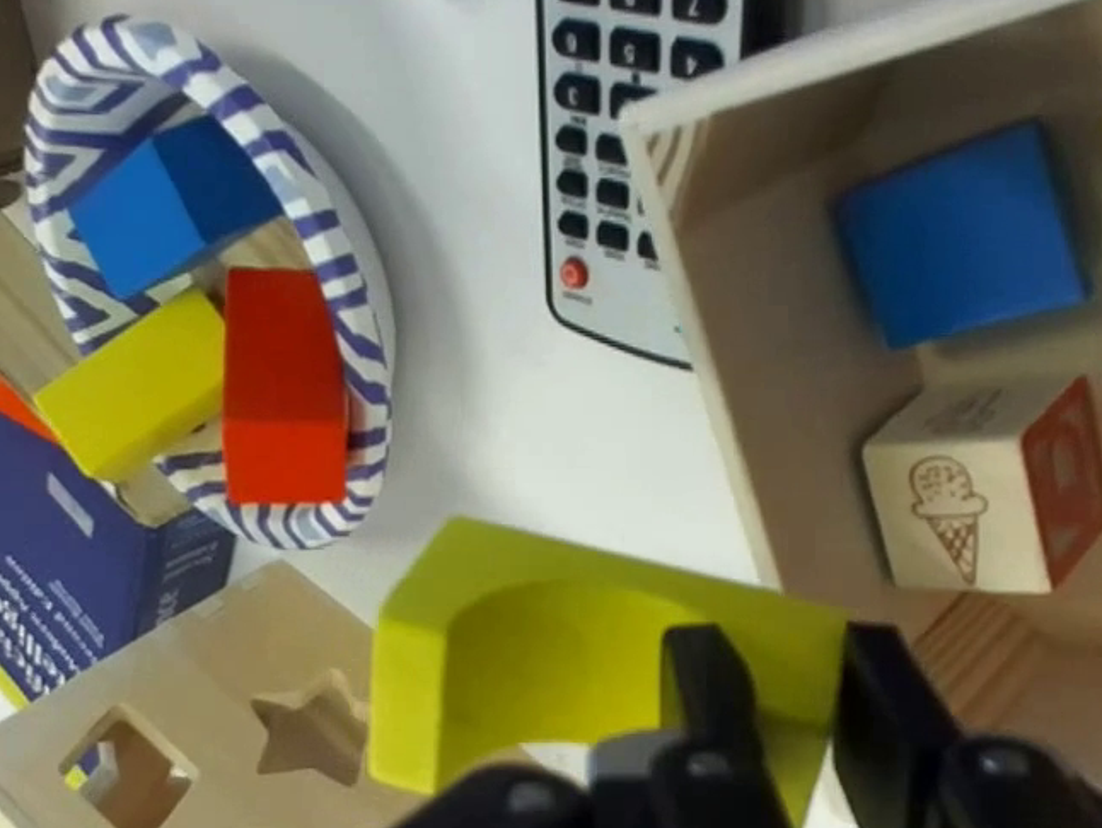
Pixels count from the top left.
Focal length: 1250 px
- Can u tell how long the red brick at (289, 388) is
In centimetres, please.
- I'd say 6.5 centimeters.
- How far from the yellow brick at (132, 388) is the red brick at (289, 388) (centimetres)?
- Approximately 8.9 centimeters.
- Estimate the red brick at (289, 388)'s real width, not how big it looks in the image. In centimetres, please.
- Probably around 3.0 centimeters.
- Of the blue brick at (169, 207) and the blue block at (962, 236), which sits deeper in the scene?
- The blue brick, it's more distant.
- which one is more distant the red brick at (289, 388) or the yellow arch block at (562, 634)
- It would be the red brick.
